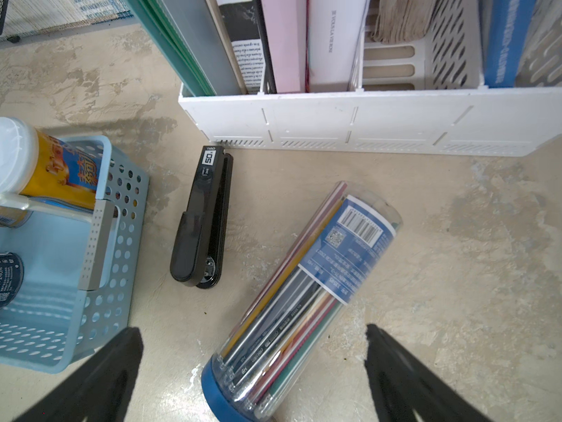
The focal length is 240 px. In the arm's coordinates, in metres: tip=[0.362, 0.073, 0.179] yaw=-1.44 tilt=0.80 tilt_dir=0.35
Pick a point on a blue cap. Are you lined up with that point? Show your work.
Blue cap: pixel (222, 408)
Spot straight below the gripper: (282, 316)
Offset right in the image ≈ -0.047 m
Offset up in the image ≈ -0.061 m
Image right, in the arm's axes = (cos(yaw), sin(yaw)) = (cos(-1.44), sin(-1.44)) = (0.130, -0.991)
Image up, in the arm's axes = (-sin(yaw), cos(yaw)) = (0.991, 0.130)
Move = offset right * image right + offset up * image up = -0.047 * (0.130, -0.991) + (-0.061) * (0.991, 0.130) = (-0.067, 0.039) m
New position = tip + move = (0.362, 0.073) + (-0.067, 0.039) = (0.295, 0.112) m
Length of the move = sqrt((-0.067)^2 + 0.039^2) = 0.078 m
Lined up (within 0.02 m)? 0.078 >= 0.02, so no
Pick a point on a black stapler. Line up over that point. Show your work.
Black stapler: pixel (201, 233)
Spot straight below the gripper: (282, 316)
Offset right in the image ≈ -0.078 m
Offset up in the image ≈ 0.069 m
Image right, in the arm's axes = (cos(yaw), sin(yaw)) = (cos(-1.44), sin(-1.44)) = (0.130, -0.991)
Image up, in the arm's axes = (-sin(yaw), cos(yaw)) = (0.991, 0.130)
Move = offset right * image right + offset up * image up = -0.078 * (0.130, -0.991) + 0.069 * (0.991, 0.130) = (0.058, 0.086) m
New position = tip + move = (0.362, 0.073) + (0.058, 0.086) = (0.420, 0.159) m
Length of the move = sqrt(0.058^2 + 0.086^2) = 0.104 m
Already lined up (within 0.02 m)? 0.104 >= 0.02, so no
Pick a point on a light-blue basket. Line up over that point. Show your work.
Light-blue basket: pixel (58, 321)
Spot straight below the gripper: (282, 316)
Offset right in the image ≈ -0.295 m
Offset up in the image ≈ -0.018 m
Image right, in the arm's axes = (cos(yaw), sin(yaw)) = (cos(-1.44), sin(-1.44)) = (0.130, -0.991)
Image up, in the arm's axes = (-sin(yaw), cos(yaw)) = (0.991, 0.130)
Move = offset right * image right + offset up * image up = -0.295 * (0.130, -0.991) + (-0.018) * (0.991, 0.130) = (-0.056, 0.290) m
New position = tip + move = (0.362, 0.073) + (-0.056, 0.290) = (0.306, 0.363) m
Length of the move = sqrt((-0.056)^2 + 0.290^2) = 0.295 m
Already lined up (within 0.02 m)? 0.295 >= 0.02, so no
